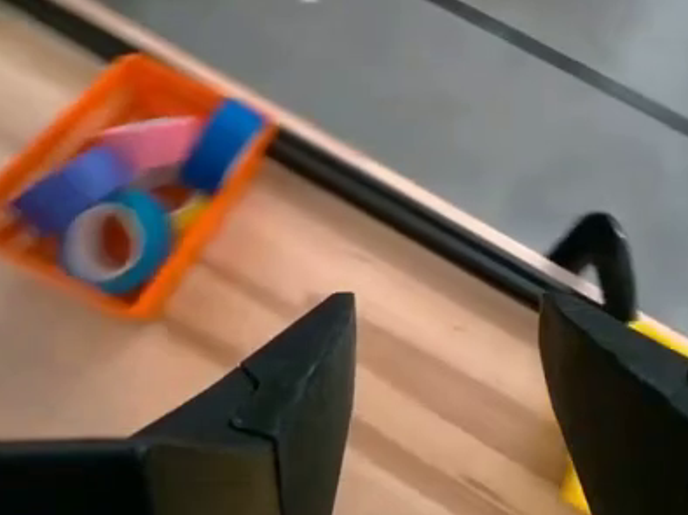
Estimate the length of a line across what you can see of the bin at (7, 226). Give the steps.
True size ≈ 11.7 cm
Opposite edges: (48, 129), (209, 240)
Size in the image = √((209 - 48)² + (240 - 129)²) = 196 px
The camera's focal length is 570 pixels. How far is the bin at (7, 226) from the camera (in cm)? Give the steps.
Depth = focal length × true size / size in the image = 570 × 11.7 / 196 = 34.0 cm
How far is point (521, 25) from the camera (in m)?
1.870
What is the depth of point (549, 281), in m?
0.391
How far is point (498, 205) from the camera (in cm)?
148.2
